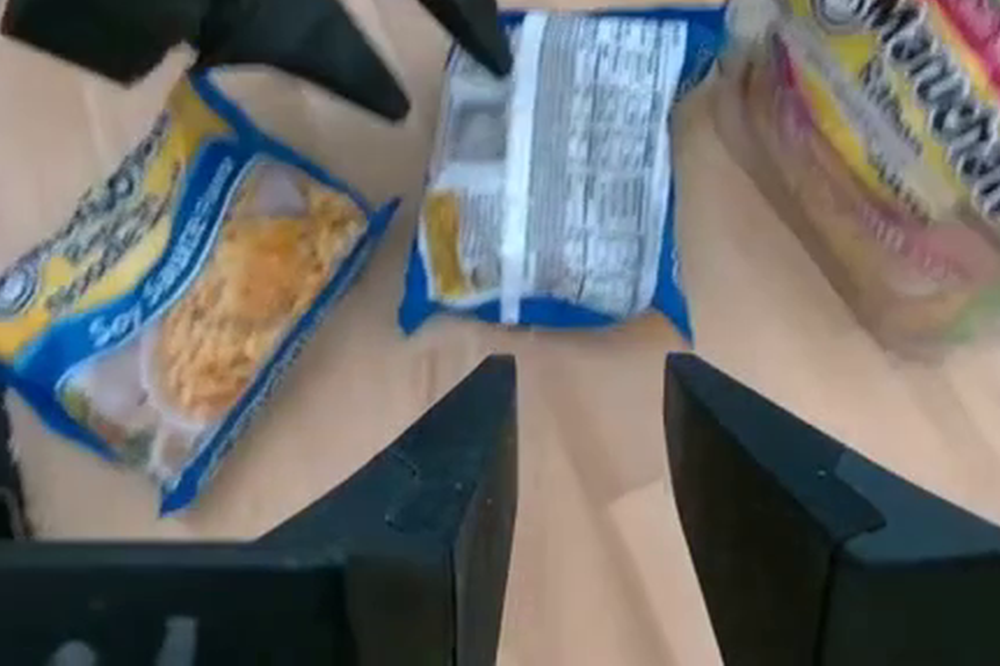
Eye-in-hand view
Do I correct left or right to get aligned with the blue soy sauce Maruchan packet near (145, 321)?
left
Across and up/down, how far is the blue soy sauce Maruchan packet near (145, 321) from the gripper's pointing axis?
143 mm left / 58 mm down
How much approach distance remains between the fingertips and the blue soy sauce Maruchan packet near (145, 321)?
138 mm
